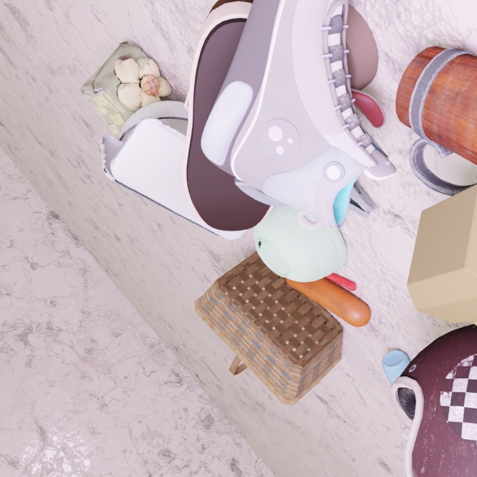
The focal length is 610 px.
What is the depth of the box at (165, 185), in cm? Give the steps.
Edges: (102, 154), (244, 232)
Physical size ~ 21.4 cm
Apparent size = sqrt((244 - 102)**2 + (232 - 154)**2) = 162 px
Distance = focal length * physical size / apparent size = 610 * 21.4 / 162 = 80.6 cm
